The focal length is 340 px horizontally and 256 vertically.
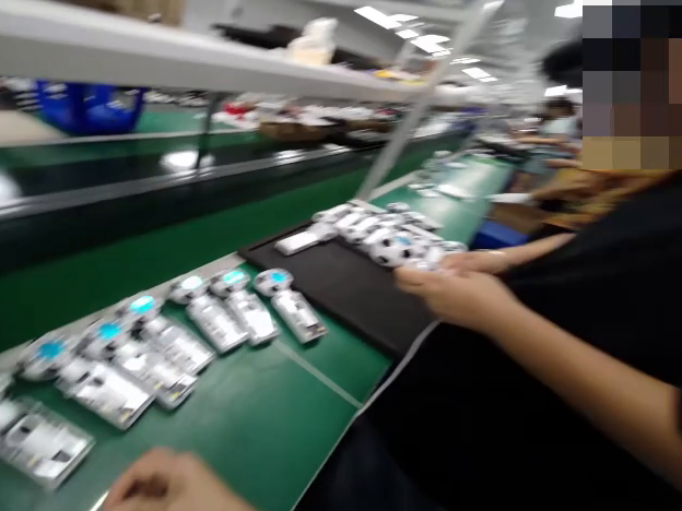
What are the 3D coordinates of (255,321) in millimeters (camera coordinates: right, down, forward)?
(-143, 141, 581)

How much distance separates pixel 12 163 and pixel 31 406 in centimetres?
104.0

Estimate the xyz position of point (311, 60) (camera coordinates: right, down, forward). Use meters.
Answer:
(-0.058, -0.583, 0.684)

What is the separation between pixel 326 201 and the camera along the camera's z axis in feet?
5.138

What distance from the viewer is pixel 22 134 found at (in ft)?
2.508

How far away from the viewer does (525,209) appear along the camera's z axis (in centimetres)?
224.9

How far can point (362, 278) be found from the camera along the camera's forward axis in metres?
0.801

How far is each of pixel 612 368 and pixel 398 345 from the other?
1.171ft

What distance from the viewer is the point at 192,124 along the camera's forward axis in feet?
4.075

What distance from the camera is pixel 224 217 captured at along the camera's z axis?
1.049m

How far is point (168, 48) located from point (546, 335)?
54.8 cm

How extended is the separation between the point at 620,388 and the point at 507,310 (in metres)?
0.107

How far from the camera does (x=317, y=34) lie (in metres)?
0.647

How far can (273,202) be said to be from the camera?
1305 mm

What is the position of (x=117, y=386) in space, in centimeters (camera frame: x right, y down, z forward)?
(-26.5, 20.7, 40.1)

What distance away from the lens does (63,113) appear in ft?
2.789
